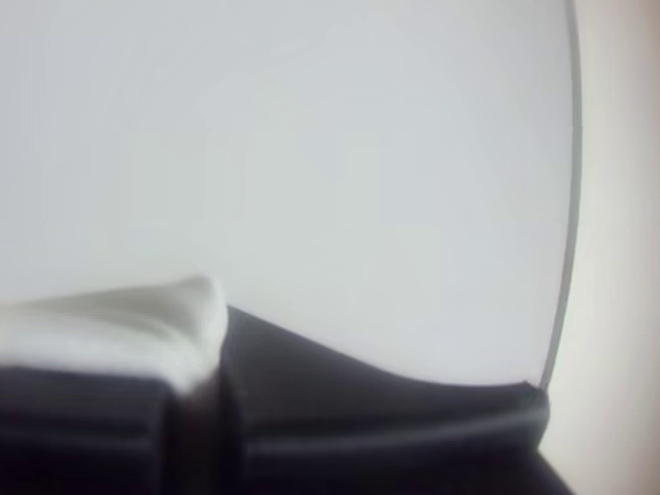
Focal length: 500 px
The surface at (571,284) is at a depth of 29in.
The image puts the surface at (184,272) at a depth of 21in.
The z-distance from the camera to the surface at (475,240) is 26in.
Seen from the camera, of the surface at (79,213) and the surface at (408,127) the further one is the surface at (408,127).
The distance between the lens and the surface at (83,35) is 18in.
